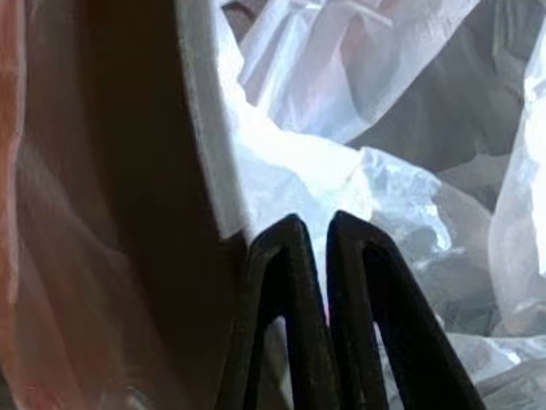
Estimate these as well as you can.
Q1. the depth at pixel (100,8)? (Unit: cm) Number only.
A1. 12.1

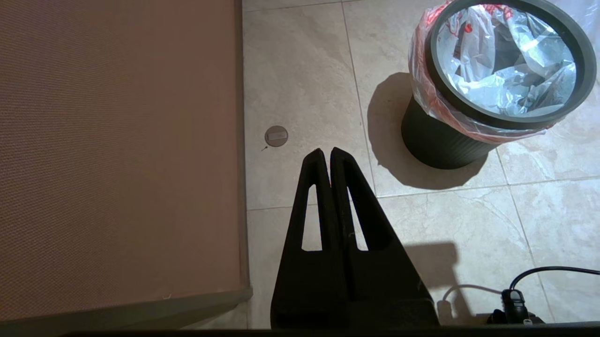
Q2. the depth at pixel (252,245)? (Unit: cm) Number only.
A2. 67.9

